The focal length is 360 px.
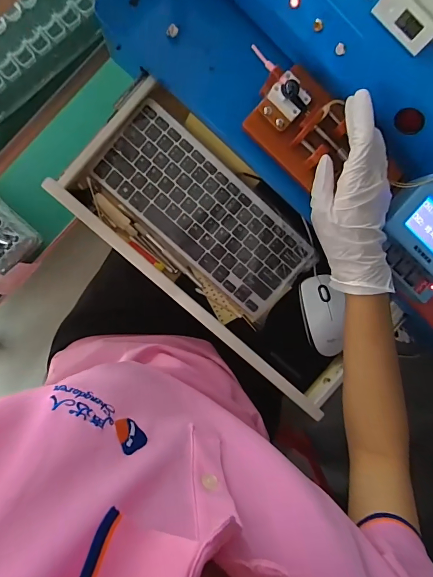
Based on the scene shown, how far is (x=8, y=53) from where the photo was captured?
1.426ft

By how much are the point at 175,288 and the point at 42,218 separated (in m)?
0.571

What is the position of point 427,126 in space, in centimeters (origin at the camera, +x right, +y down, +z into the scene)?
(20.1, -15.4, 34.3)

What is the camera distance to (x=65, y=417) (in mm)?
221

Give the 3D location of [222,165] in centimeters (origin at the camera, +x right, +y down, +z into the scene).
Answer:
(0.8, -15.3, 45.0)

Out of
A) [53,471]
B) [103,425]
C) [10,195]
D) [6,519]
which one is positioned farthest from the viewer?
[10,195]

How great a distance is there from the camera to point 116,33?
0.394m

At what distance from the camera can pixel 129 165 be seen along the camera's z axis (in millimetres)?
446

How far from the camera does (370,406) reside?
1.214ft

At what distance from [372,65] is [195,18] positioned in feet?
0.624

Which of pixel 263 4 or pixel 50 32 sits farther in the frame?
pixel 50 32

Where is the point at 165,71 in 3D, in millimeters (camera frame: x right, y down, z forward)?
(-59, -248, 412)

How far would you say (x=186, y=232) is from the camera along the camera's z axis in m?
0.458

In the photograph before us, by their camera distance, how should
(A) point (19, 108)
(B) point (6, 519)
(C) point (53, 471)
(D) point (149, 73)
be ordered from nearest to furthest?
(B) point (6, 519) → (C) point (53, 471) → (D) point (149, 73) → (A) point (19, 108)

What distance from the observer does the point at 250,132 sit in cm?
38.6

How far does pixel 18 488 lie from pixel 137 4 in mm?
447

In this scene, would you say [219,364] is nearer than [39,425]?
No

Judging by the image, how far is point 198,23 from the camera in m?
0.381

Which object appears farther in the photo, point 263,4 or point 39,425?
point 263,4

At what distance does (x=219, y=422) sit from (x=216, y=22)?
15.89 inches

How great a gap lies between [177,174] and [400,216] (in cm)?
25.9

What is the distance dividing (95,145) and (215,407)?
0.321 m

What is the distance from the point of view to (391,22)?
315mm
